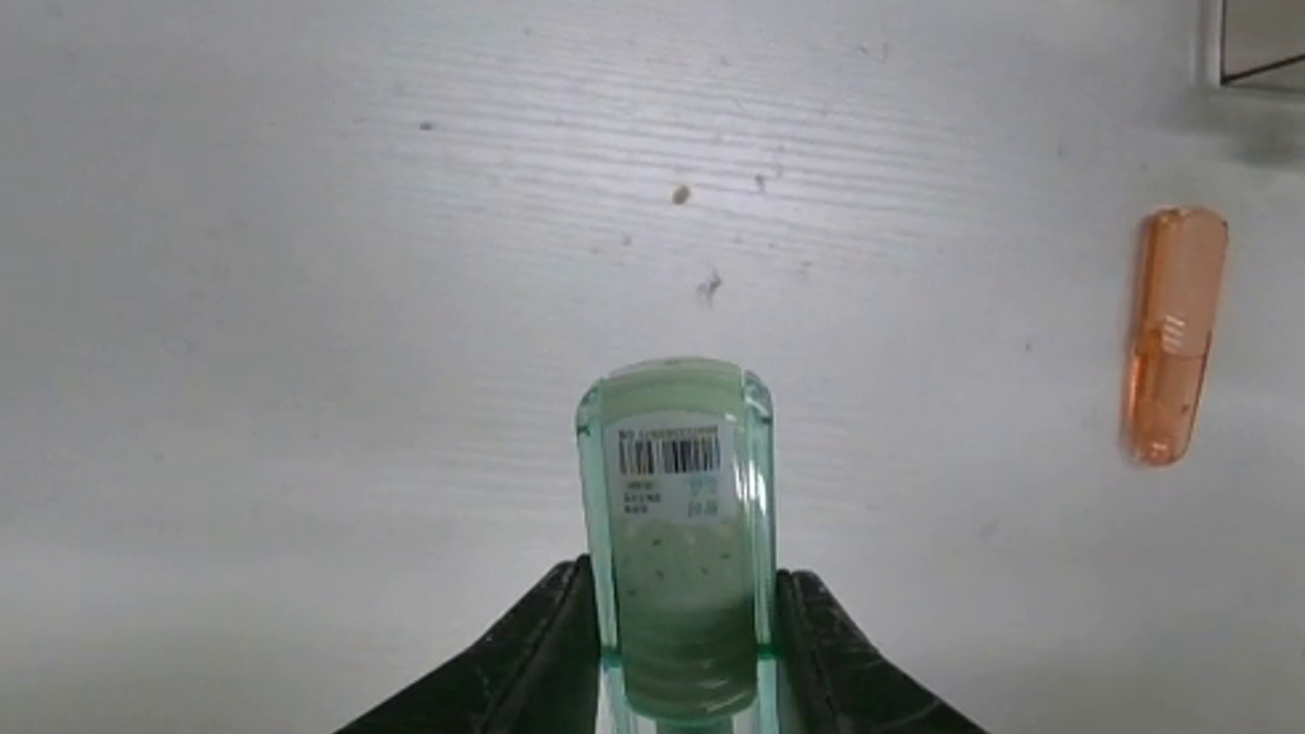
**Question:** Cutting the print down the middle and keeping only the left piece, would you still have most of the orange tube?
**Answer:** no

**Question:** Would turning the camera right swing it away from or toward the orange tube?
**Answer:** toward

